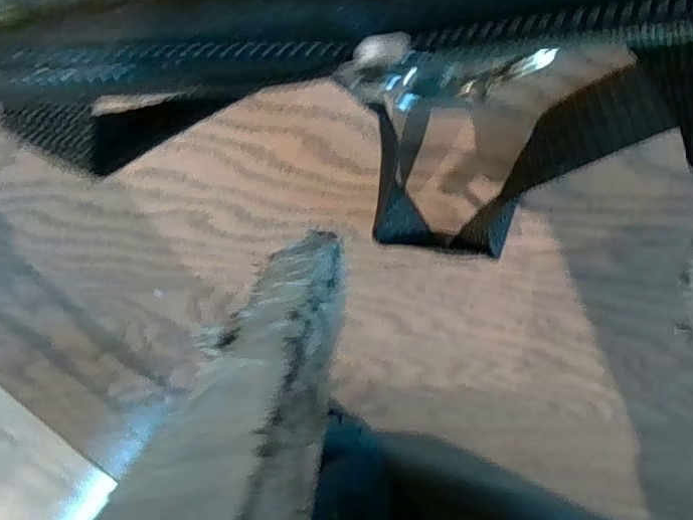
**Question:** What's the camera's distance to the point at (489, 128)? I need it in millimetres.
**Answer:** 270

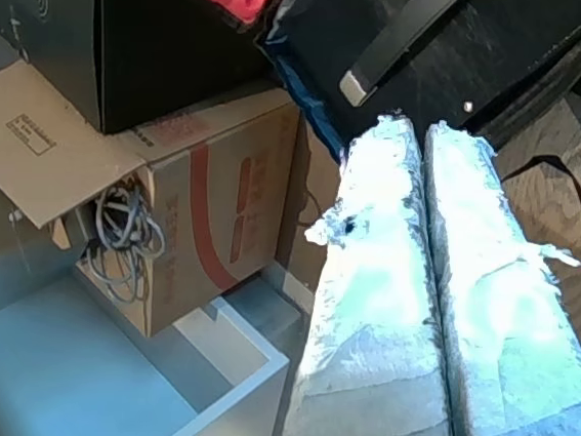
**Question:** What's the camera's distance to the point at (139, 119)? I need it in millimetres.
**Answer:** 739

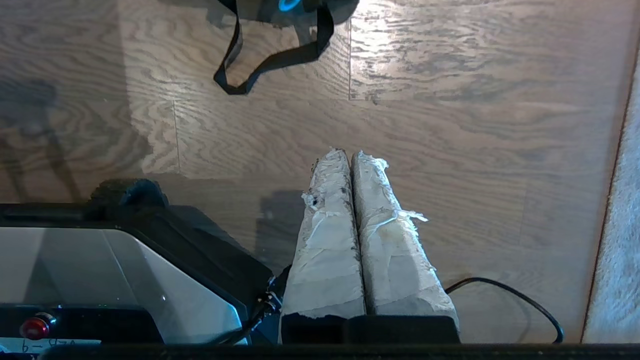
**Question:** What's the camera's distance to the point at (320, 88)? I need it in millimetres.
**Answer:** 539

